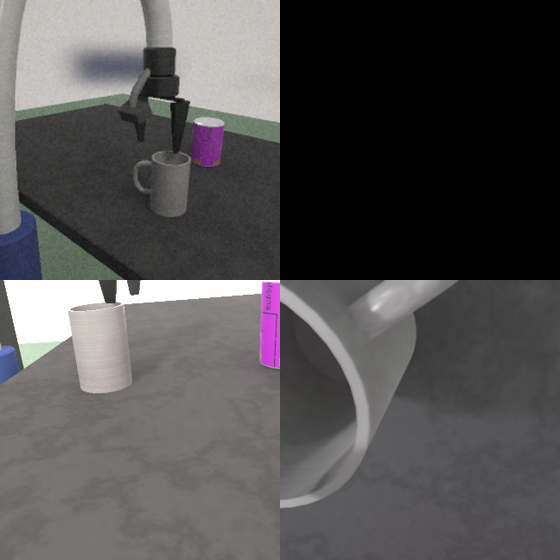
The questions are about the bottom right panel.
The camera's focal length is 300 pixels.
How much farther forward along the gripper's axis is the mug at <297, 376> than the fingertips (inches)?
3.1 in
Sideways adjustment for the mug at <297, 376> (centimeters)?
Left: 7.3 cm
